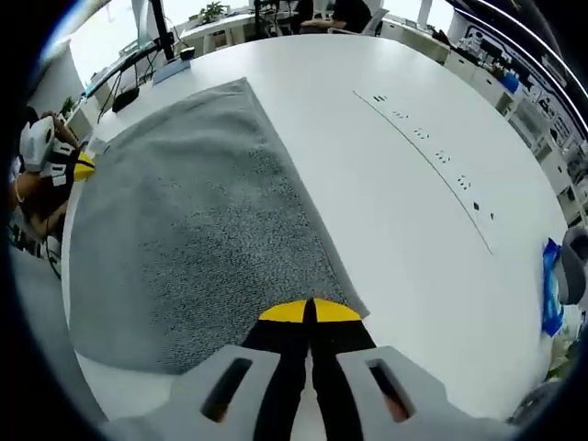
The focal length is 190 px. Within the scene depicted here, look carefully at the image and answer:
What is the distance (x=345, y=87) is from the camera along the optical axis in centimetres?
24.5

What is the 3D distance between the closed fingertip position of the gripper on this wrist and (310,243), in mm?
37

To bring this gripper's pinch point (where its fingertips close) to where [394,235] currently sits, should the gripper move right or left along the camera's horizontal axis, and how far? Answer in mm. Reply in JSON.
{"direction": "right", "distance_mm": 61}

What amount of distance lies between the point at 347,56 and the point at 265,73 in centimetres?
21.2

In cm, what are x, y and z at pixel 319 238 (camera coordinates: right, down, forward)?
(1.1, 1.7, 13.6)

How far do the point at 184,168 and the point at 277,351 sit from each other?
0.18 meters

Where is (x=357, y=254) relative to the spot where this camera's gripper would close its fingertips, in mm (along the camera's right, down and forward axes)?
(28, -27, 10)

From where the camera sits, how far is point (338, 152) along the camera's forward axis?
0.594 feet

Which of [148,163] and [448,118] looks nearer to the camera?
[148,163]

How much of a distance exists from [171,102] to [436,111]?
46.3 centimetres

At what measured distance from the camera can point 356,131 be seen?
19.6 cm

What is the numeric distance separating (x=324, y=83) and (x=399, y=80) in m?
0.17

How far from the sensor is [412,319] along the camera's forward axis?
0.11 metres

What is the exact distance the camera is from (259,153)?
0.543ft

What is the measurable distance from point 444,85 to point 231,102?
0.50m

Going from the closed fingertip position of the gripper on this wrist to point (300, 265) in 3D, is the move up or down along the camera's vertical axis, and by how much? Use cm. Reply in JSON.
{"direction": "up", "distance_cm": 2.2}

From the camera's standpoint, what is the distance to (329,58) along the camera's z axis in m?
0.31

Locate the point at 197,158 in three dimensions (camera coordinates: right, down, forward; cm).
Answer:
(-10.6, -5.6, 16.7)

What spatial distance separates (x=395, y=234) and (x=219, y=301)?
14.1 centimetres

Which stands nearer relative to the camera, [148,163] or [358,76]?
[148,163]

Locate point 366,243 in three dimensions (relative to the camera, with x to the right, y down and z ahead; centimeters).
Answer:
(4.7, 2.1, 14.1)

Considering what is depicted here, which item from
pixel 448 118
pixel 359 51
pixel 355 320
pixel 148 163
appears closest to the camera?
pixel 355 320

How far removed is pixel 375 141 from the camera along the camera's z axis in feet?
0.63

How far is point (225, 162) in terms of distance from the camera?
0.16 m

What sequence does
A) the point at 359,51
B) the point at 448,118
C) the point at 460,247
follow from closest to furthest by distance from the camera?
the point at 460,247
the point at 448,118
the point at 359,51

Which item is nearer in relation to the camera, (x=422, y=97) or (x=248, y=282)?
(x=248, y=282)

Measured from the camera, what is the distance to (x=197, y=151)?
0.561 ft
